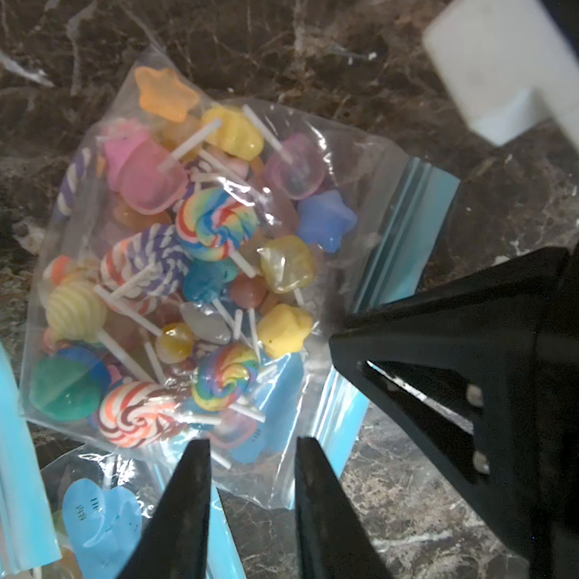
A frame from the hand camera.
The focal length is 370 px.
the ziploc bag at (214, 232) offset from gripper (L/R)	1.3 cm to the left
axial distance tip to the ziploc bag at (214, 232)	5.5 cm
vertical aim offset for the ziploc bag at (214, 232), gripper frame	3.7 cm up
